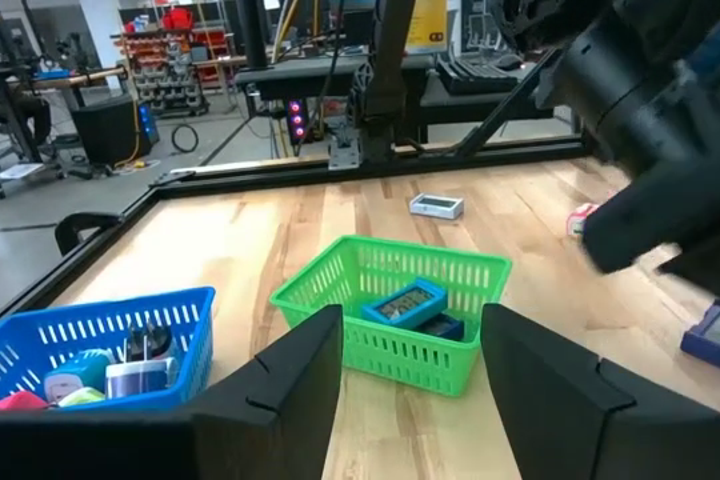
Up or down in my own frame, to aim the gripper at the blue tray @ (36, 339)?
Down.
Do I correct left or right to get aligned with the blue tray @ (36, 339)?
Left.
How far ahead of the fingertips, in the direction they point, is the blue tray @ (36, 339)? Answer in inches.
Roughly 6.9 inches.
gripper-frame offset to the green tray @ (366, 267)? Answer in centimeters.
Left by 2.1 centimeters, then down by 9.3 centimeters, then forward by 25.2 centimeters.
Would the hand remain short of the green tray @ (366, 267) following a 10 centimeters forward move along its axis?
Yes.
